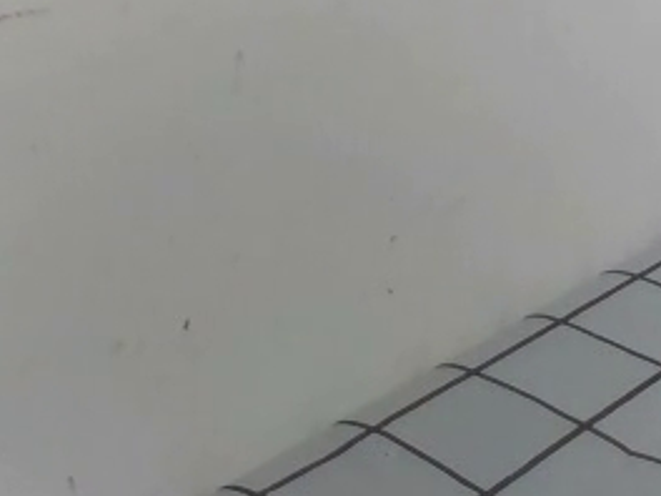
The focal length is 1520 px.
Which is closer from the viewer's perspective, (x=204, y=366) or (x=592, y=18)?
(x=204, y=366)

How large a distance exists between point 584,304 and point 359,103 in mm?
149

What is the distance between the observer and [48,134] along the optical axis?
1.107 ft

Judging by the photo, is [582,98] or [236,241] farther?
[582,98]

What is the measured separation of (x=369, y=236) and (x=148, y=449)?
92 millimetres

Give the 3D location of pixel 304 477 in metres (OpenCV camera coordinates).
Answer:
(-0.007, 0.064, 0.420)

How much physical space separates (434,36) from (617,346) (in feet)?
0.437

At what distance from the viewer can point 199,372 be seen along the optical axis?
0.400m

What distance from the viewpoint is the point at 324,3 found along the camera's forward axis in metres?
0.391

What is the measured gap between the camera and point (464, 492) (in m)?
0.416

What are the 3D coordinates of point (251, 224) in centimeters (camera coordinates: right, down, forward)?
(-2.1, -0.6, 39.8)

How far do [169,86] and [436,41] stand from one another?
0.101m

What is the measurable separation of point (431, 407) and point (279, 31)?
5.26 inches

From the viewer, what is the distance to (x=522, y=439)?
444 mm

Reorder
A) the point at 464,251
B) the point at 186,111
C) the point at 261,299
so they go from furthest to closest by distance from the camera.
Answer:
the point at 464,251
the point at 261,299
the point at 186,111

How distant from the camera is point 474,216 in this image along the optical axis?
47.6cm

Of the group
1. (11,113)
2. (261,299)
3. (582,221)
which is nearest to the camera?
(11,113)

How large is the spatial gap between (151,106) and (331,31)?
6.2 centimetres

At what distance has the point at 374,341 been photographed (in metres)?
0.455

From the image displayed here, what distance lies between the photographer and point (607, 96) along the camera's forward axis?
0.513 metres

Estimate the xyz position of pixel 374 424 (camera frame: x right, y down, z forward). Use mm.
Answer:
(13, 52, 448)

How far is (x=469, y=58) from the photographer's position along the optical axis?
44.6 cm

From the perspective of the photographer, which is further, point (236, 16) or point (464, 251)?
point (464, 251)
